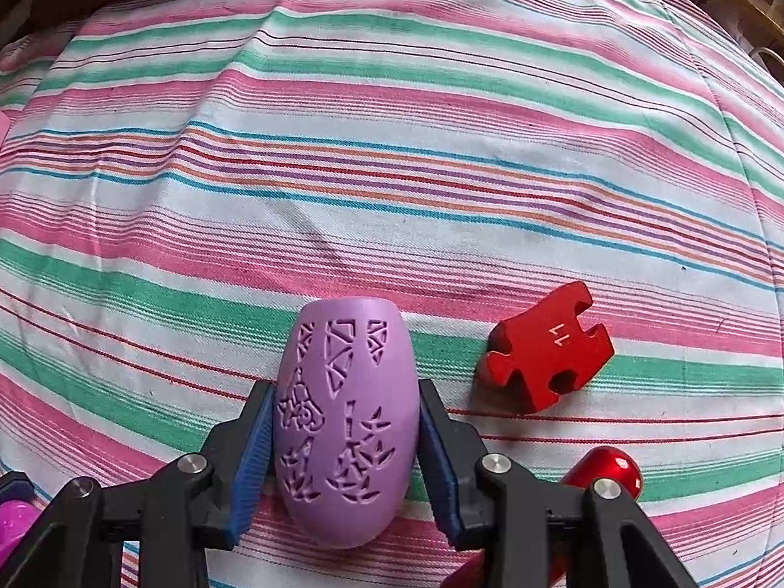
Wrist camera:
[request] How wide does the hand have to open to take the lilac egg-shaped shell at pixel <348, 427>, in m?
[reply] Maybe 0.040 m.
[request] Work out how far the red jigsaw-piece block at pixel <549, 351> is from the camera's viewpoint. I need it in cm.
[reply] Looks like 10.6 cm.
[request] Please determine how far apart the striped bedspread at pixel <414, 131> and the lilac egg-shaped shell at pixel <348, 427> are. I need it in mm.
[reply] 125 mm
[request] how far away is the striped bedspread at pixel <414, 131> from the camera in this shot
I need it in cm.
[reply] Roughly 15.7 cm from the viewpoint.
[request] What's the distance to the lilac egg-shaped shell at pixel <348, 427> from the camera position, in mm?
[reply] 93 mm or so.
